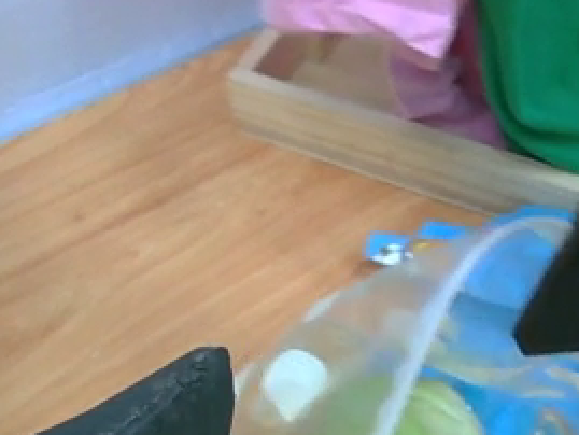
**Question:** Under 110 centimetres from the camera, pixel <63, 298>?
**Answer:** yes

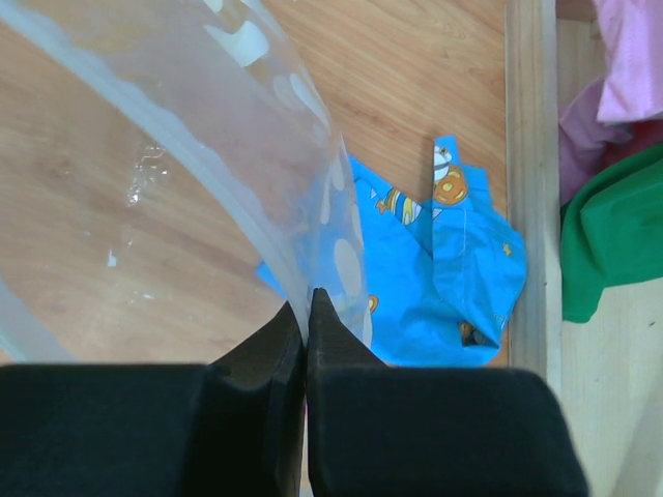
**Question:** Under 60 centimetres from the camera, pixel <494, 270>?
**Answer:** yes

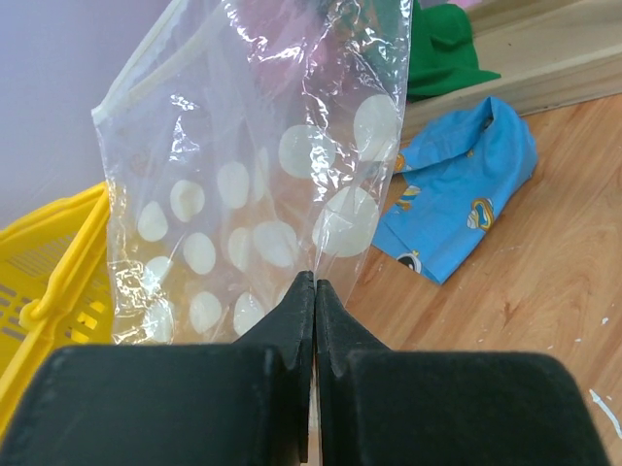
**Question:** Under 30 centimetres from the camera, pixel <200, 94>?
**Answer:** yes

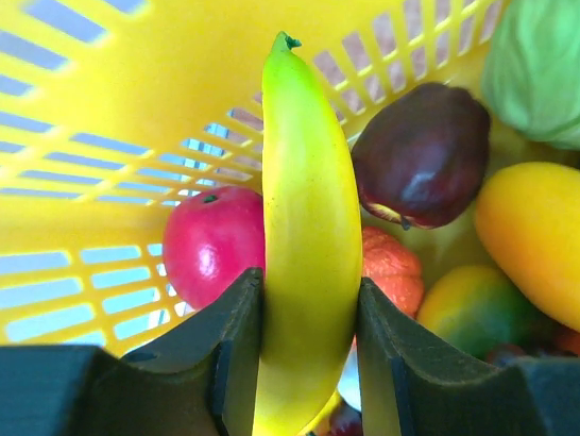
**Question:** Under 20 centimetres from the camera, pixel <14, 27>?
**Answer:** yes

